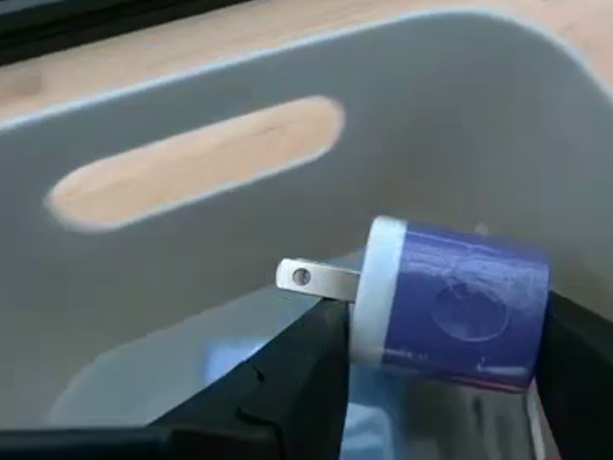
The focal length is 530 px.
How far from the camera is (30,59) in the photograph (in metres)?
0.212

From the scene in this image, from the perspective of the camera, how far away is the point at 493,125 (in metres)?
0.120

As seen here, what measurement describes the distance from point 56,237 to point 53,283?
0.59 inches

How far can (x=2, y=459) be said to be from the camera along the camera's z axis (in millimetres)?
40

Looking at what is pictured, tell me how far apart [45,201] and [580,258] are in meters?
0.111

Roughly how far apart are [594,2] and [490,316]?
0.638 ft

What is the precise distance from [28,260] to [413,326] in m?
0.077

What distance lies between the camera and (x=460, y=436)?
136 millimetres

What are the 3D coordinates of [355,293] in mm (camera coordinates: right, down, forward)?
(10, 12, 102)

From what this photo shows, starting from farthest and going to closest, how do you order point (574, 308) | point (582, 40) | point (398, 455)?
point (582, 40)
point (398, 455)
point (574, 308)

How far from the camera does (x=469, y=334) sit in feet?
0.300

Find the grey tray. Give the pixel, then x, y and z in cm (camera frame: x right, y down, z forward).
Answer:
[579, 147], at (5.7, -1.7, 10.3)

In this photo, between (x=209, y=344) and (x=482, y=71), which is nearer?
(x=482, y=71)

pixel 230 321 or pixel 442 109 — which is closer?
pixel 442 109

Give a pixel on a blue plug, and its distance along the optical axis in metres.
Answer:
[452, 308], 0.092 metres

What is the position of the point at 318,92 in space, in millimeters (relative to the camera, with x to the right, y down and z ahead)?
(3, -27, 106)

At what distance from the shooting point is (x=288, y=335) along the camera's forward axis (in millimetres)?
86

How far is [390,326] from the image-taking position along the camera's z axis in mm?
94

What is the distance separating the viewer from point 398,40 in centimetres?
10.2
